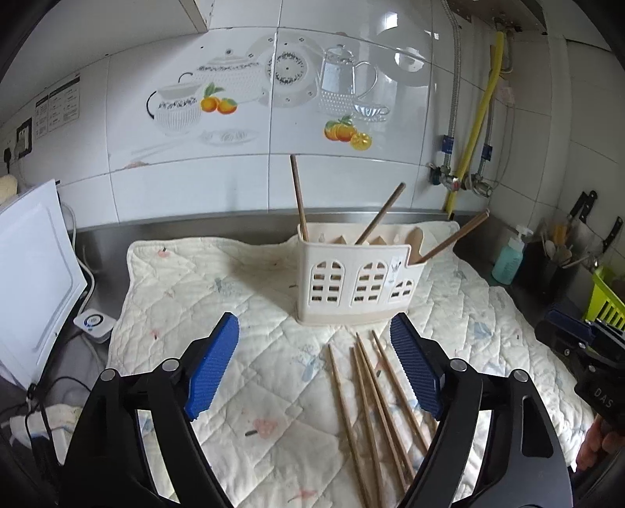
Prompt: Depth ordering question: pixel (424, 217) in front of pixel (170, 154) relative to the camera?
Response: no

Prompt: What's the camera depth reading for pixel (437, 285)? Answer in a sentence.
Response: Pixel (437, 285) lies at roughly 46.7 cm from the camera.

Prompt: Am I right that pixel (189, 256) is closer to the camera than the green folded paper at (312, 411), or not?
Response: This image doesn't seem to have a green folded paper in it.

Prompt: Find a cream utensil holder and give the pixel.
Response: (358, 281)

Prompt: Locate any loose chopsticks with one point.
Response: (367, 413)

